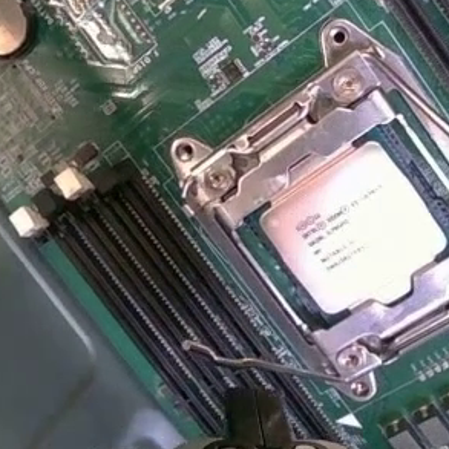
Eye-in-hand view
10 centimeters of clearance, enough for the cpu?
A) No
B) Yes
B
How far off is the round silver coin battery from whoever took this picture?
A) 18.6 centimeters
B) 9.1 centimeters
C) 37.9 centimeters
D) 77.4 centimeters
A
